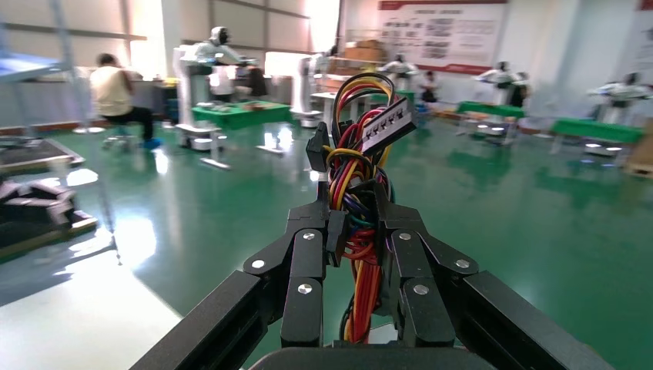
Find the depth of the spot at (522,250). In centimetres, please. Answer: 242.9
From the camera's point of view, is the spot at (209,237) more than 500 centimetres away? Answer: no
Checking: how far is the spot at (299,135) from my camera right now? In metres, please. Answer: 4.978
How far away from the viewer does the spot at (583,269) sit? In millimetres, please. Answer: 2232
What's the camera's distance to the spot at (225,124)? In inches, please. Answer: 138.3
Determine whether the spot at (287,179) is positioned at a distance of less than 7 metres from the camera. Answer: yes
